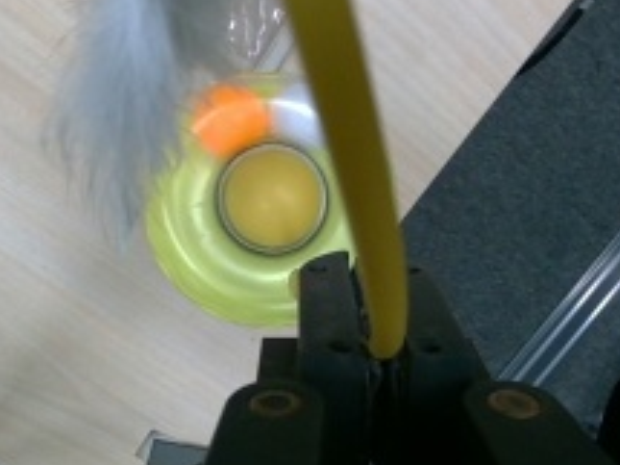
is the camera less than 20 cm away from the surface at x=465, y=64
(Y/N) N
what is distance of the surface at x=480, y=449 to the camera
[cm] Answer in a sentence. Relative to the camera, the surface at x=480, y=449 sits at a depth of 6.5 cm.
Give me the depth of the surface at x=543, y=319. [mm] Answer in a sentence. Measured from the camera, the surface at x=543, y=319 is 1137 mm away.
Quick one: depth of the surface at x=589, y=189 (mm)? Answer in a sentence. Along the camera's viewing axis, the surface at x=589, y=189 is 1110 mm out.
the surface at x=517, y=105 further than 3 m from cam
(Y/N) N
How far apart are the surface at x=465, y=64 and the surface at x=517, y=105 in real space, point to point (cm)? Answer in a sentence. The surface at x=465, y=64 and the surface at x=517, y=105 sit about 75.1 cm from each other.
